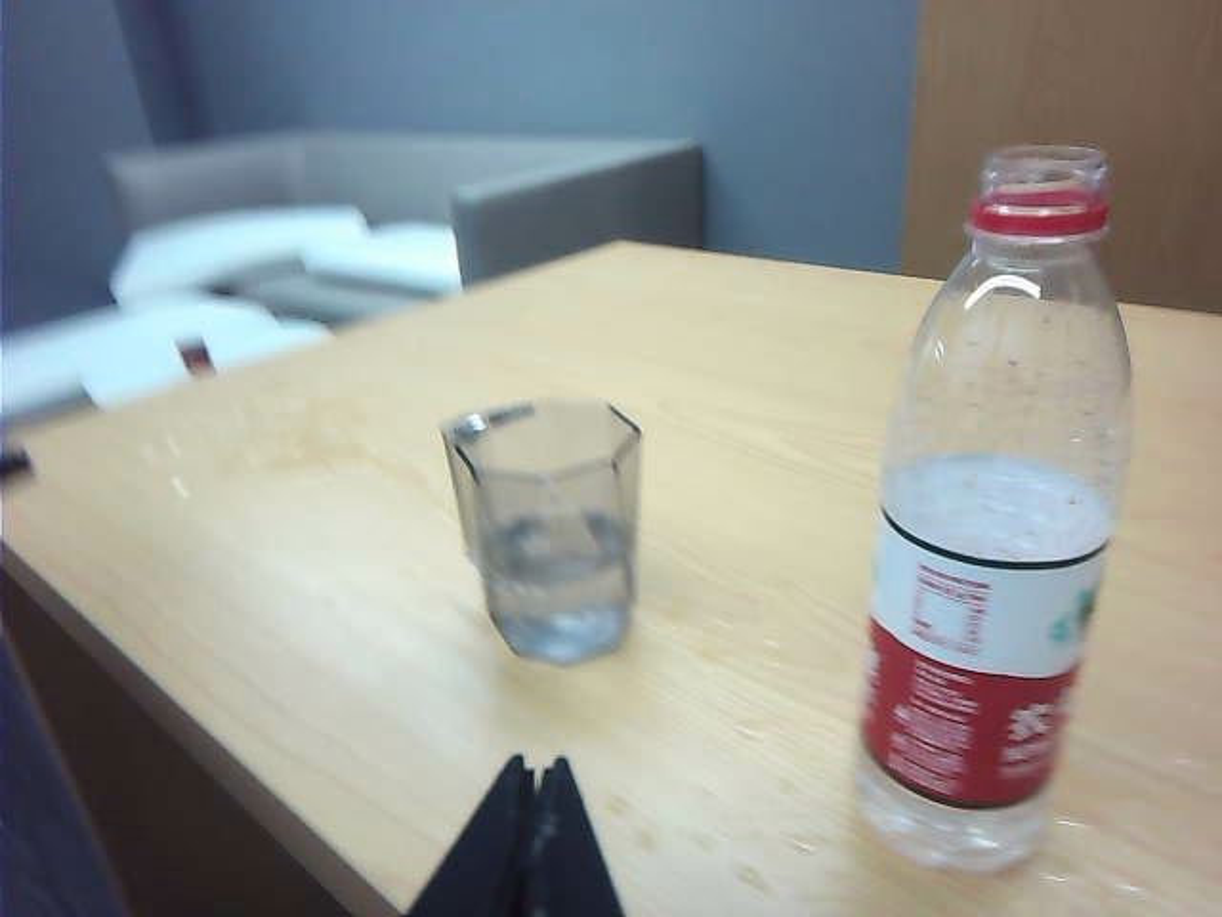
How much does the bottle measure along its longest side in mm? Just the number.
223
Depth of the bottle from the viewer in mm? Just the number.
221
